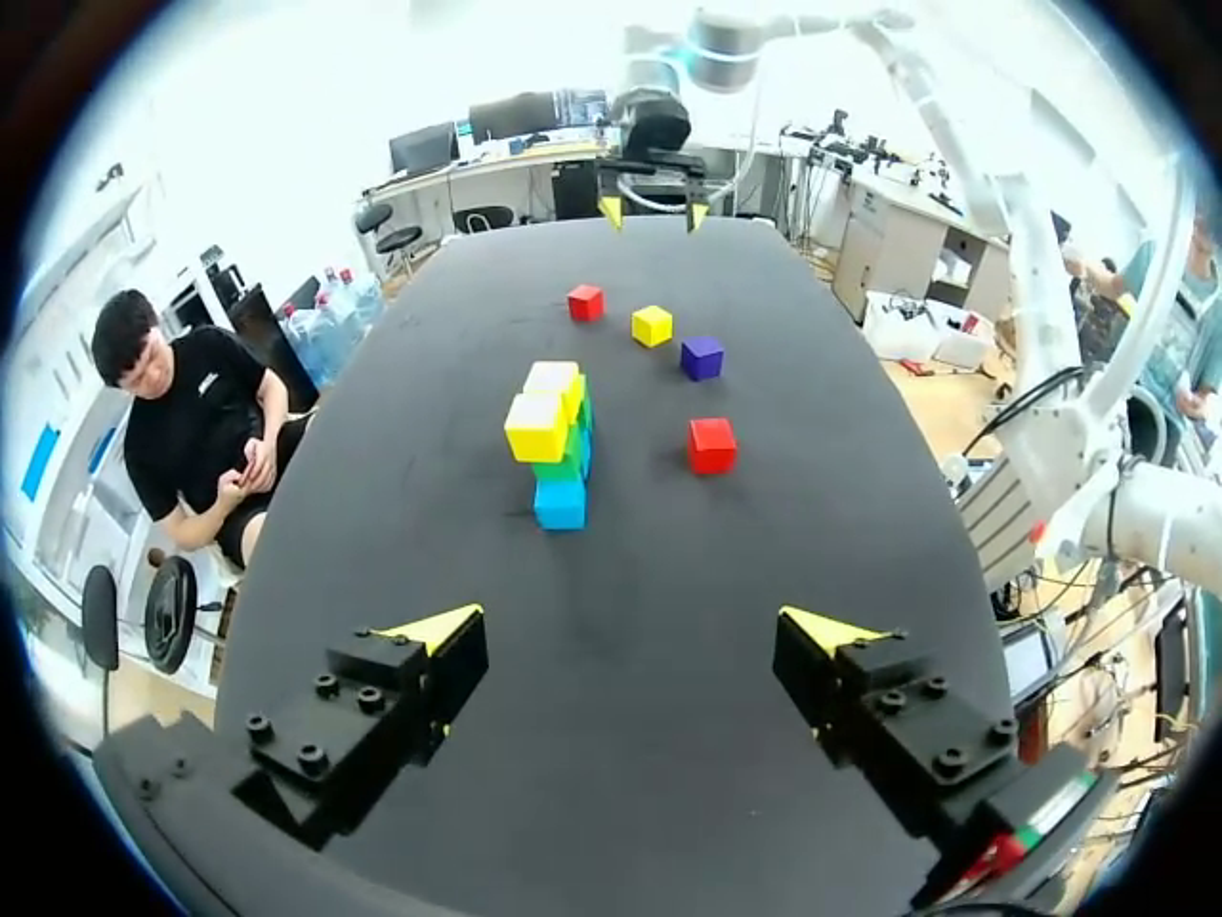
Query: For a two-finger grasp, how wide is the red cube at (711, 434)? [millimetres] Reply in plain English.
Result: In reality, the red cube at (711, 434) is 36 millimetres wide.
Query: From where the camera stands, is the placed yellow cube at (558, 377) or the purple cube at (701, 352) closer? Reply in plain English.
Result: Comparing the placed yellow cube at (558, 377) with the purple cube at (701, 352), the nearer to the camera is the placed yellow cube.
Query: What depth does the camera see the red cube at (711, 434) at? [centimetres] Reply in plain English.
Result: The red cube at (711, 434) lies at roughly 29.8 centimetres from the camera.
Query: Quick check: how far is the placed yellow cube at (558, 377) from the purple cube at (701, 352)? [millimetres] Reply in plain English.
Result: Measured point to point, the placed yellow cube at (558, 377) and the purple cube at (701, 352) are 163 millimetres apart.
